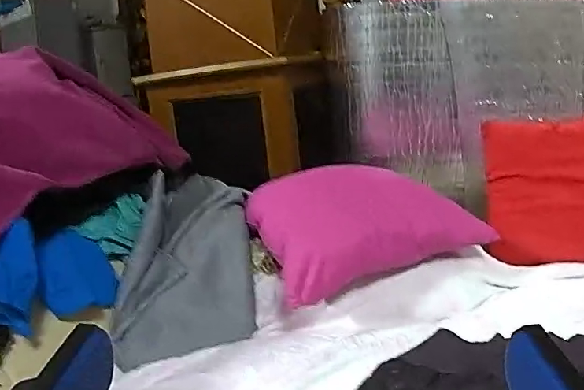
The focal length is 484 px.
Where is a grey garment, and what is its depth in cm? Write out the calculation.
Position in the image: (189, 274)
Edge pixels: (121, 278), (253, 264)
Apparent span = sqrt((253 - 121)^2 + (278 - 264)^2) = 133 px
Physical span ≈ 25.4 cm
Depth = focal length * physical span / apparent span = 484 * 25.4 / 133 = 92.4 cm
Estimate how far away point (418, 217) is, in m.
0.846
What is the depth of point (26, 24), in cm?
357.7
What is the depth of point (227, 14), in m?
1.146
